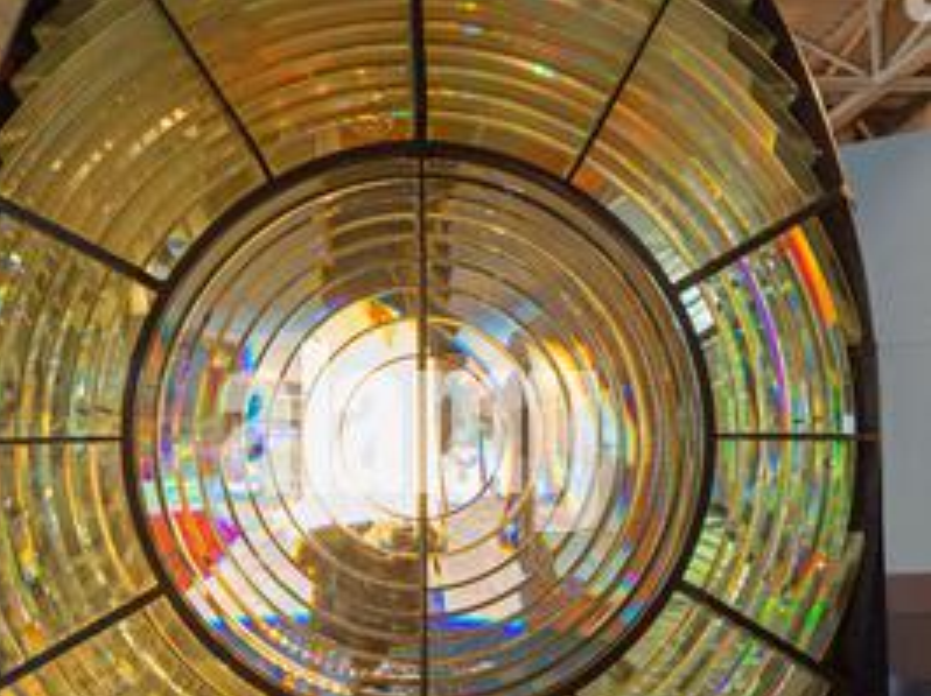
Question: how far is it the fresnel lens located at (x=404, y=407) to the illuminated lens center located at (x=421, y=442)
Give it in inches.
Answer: Just about 2.9 inches.

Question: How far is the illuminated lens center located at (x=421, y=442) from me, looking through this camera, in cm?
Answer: Roughly 319.2 centimetres.

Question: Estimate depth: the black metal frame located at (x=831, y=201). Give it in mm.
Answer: Looks like 3249 millimetres.

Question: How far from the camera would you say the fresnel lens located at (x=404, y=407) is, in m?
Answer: Close to 3.202 metres.

